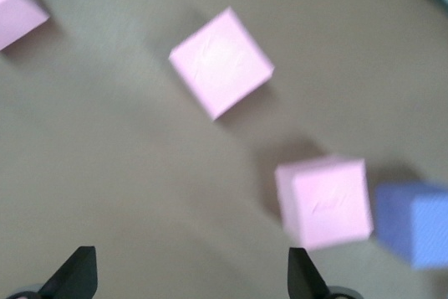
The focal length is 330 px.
From the gripper's fingertips, which is farther away: the pink block @ (220, 63) or the purple cube @ (425, 222)? the purple cube
Quick check: if the gripper pushes 5 centimeters straight ahead, do the fingertips go beyond the pink cube @ (323, 199)? no
To get to the pink cube @ (323, 199), must the purple cube @ (425, 222) move right or left in the picture? left
In the wrist camera image, which vertical direction is the pink block @ (220, 63) from the pink cube @ (323, 199)? Reply with down or up. up
